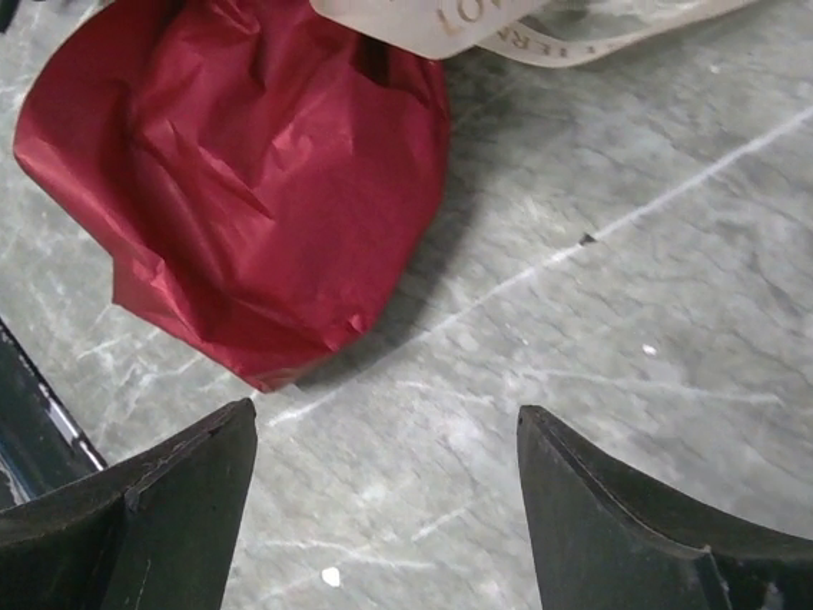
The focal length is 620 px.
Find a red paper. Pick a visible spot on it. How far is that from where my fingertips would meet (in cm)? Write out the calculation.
Where the fingertips would meet: pixel (382, 419), depth ≈ 14.9 cm
Red paper: pixel (232, 132), depth ≈ 24.4 cm
Ahead = object depth - fingertip depth = 24.4 - 14.9 = 9.5 cm
Right of the fingertips ≈ -6.3 cm
Down from the fingertips ≈ -10.1 cm
Distance = √(ahead² + right² + down²) = √(9.5² + (-6.3)² + (-10.1)²) = 15.2 cm
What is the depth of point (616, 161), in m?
0.243
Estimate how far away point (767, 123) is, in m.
0.220
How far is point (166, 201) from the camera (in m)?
0.251
